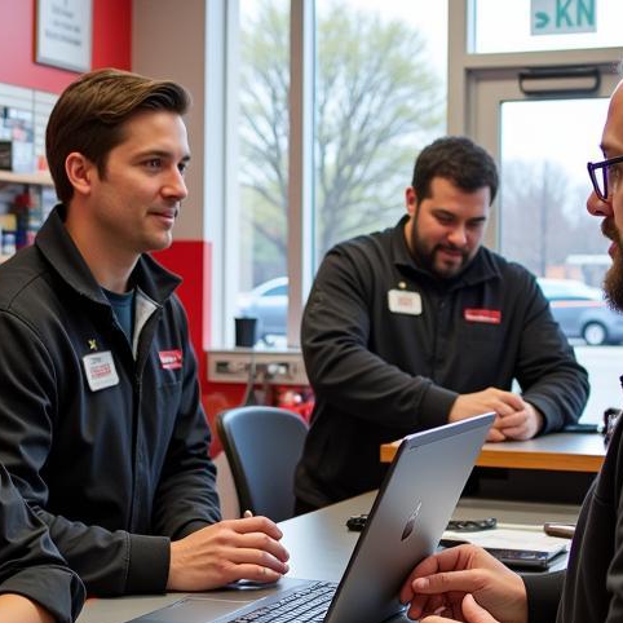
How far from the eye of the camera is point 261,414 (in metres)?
3.87

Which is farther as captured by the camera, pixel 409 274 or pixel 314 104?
pixel 314 104

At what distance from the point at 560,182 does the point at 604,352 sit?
34.9 inches

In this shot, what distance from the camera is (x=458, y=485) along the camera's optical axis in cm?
218

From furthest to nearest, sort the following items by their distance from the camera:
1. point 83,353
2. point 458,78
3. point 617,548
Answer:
point 458,78 → point 83,353 → point 617,548

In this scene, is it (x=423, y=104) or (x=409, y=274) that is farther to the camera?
(x=423, y=104)

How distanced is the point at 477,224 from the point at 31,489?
218 cm

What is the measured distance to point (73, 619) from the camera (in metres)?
1.87

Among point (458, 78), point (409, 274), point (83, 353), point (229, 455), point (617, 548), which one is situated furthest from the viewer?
point (458, 78)

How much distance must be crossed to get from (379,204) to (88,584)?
17.6 feet

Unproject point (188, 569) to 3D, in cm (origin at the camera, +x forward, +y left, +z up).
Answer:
(220, 20, -42)

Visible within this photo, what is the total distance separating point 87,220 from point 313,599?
3.32 ft

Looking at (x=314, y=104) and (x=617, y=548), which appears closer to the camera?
(x=617, y=548)

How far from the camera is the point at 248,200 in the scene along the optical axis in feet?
25.2

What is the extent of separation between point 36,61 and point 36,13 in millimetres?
229

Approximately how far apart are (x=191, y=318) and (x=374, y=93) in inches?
61.1

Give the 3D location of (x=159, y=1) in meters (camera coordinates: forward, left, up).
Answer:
(7.55, 0.83, 1.69)

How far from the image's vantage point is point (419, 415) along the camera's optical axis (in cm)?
384

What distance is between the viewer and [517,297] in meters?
4.35

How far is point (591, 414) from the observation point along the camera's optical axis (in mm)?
7172

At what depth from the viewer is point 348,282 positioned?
427 centimetres

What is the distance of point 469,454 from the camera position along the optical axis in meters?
2.10

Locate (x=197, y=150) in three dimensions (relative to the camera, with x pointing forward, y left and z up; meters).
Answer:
(7.48, 0.62, 0.87)
